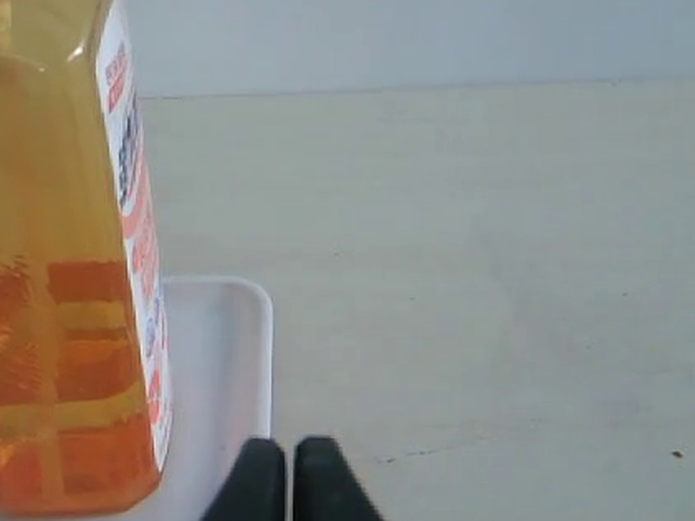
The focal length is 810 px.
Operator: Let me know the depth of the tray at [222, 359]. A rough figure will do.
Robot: 395 mm
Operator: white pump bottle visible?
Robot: No
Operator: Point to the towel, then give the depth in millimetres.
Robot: Not in this picture
